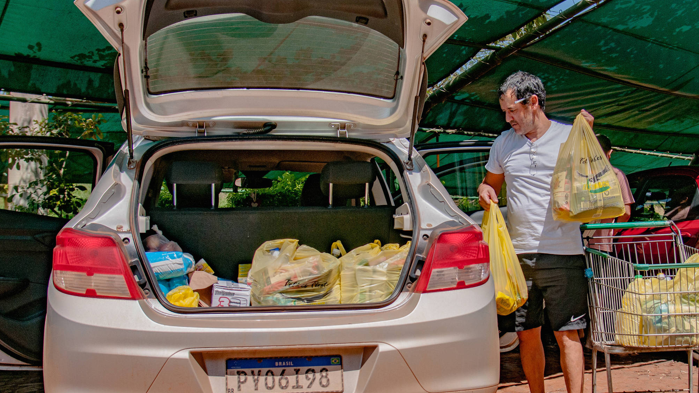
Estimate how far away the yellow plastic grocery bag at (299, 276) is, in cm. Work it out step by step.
Opposite edges: (249, 272), (339, 272)
Physical size ≈ 39.7 cm
Apparent size = 339 - 249 = 90 px
Focal length ≈ 600 px
Distance from the camera = focal length × physical size / apparent size = 600 × 39.7 / 90 = 264.7 cm
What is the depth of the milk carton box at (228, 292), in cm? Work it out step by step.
Opposite edges: (212, 292), (250, 292)
Physical size ≈ 17.5 cm
Apparent size = 250 - 212 = 38 px
Distance from the camera = focal length × physical size / apparent size = 600 × 17.5 / 38 = 276.3 cm
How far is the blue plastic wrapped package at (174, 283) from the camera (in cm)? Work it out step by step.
Opposite edges: (159, 287), (188, 281)
Physical size ≈ 13.0 cm
Apparent size = √((188 - 159)² + (287 - 281)²) = 30 px
Distance from the camera = focal length × physical size / apparent size = 600 × 13.0 / 30 = 260.0 cm
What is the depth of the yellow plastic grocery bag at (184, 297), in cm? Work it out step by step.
Opposite edges: (166, 295), (199, 297)
Physical size ≈ 13.7 cm
Apparent size = √((199 - 166)² + (297 - 295)²) = 33 px
Distance from the camera = focal length × physical size / apparent size = 600 × 13.7 / 33 = 249.1 cm
